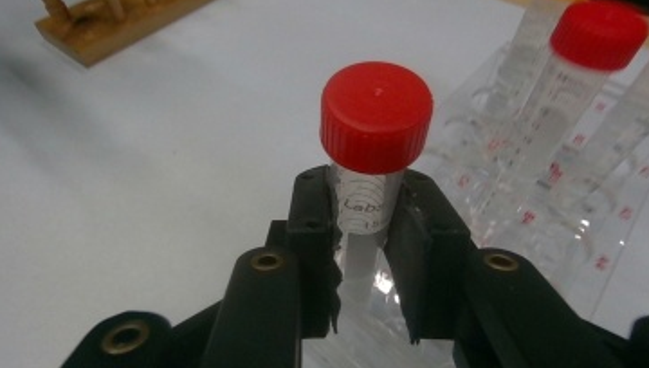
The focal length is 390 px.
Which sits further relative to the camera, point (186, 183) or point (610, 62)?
point (186, 183)

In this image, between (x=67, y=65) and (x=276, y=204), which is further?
(x=67, y=65)

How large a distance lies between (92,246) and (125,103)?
113 millimetres

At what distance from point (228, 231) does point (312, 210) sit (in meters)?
0.139

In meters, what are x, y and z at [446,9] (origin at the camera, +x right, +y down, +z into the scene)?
(0.108, -0.154, 0.345)

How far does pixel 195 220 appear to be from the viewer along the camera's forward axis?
21.3 cm

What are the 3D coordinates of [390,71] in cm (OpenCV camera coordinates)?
(1.1, -1.8, 6.4)

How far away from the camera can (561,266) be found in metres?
0.121

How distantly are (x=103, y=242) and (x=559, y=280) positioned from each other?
20.6cm

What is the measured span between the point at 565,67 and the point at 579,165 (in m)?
0.052

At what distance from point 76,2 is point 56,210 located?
242 mm

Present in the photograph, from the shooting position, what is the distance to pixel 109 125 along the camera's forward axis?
0.258 meters

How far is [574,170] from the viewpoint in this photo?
14.3cm

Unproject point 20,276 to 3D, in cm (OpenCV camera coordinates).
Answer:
(-15.1, 4.6, 19.3)

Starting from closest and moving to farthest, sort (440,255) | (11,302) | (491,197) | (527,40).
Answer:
(440,255) → (491,197) → (527,40) → (11,302)

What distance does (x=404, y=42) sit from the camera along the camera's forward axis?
315 millimetres

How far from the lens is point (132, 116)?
0.264 meters

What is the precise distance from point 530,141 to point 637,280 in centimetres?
11.7

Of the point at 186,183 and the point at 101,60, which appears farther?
the point at 101,60

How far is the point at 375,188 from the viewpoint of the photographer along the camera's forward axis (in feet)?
0.238

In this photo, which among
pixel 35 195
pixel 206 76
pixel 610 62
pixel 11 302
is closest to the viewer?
pixel 610 62

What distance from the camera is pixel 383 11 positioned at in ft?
1.127

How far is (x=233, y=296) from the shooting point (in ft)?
0.205
